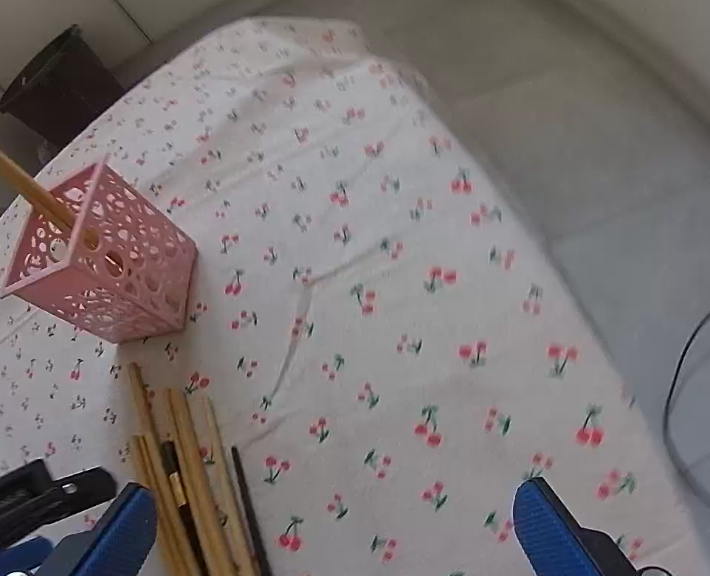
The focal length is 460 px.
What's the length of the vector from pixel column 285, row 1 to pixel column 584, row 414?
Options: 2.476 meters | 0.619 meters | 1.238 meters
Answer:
1.238 meters
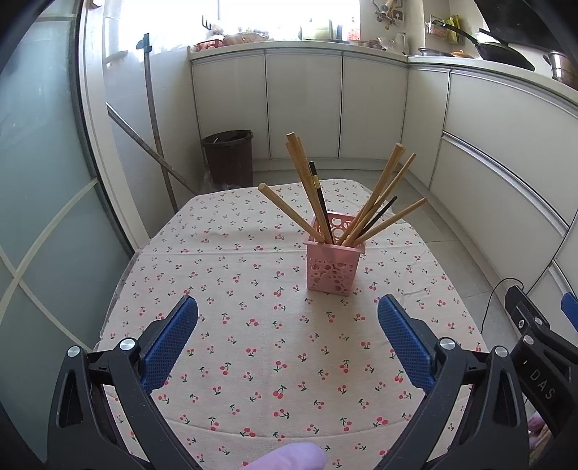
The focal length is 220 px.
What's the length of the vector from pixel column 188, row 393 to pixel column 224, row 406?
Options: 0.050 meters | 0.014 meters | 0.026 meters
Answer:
0.050 meters
